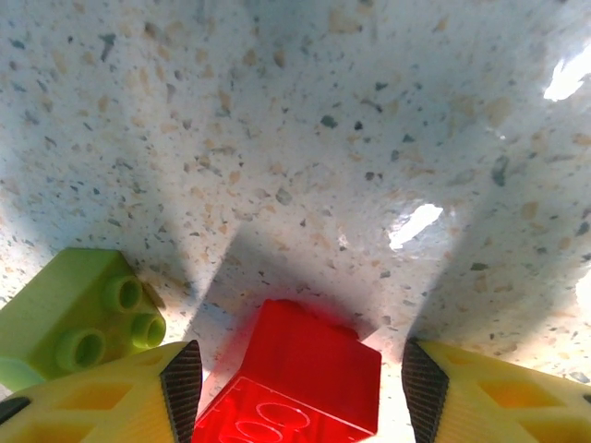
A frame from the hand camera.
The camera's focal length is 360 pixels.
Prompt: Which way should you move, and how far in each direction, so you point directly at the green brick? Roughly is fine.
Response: 0.05 m left, 0.02 m up

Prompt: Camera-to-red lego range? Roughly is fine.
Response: about 0.08 m

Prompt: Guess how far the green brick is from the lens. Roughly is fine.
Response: about 0.08 m

